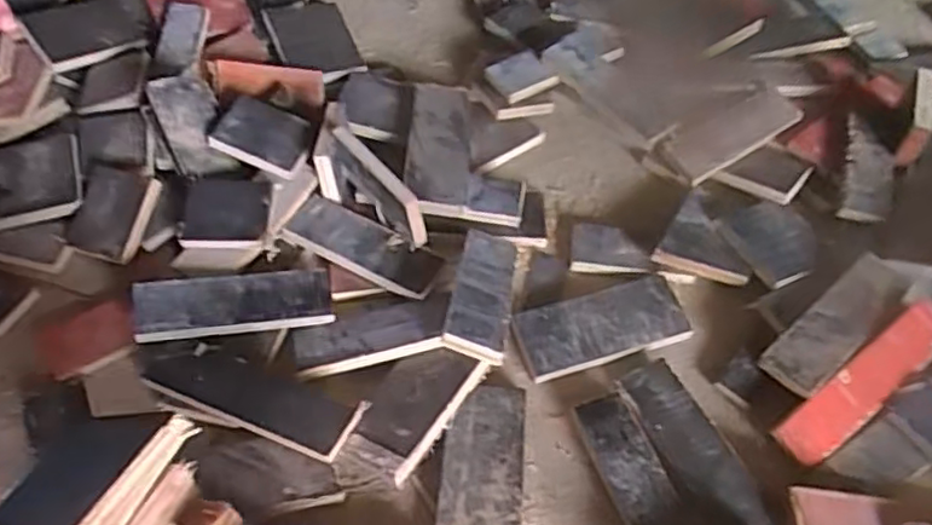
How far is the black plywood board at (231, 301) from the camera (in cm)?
62.2
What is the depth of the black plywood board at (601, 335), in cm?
65.5
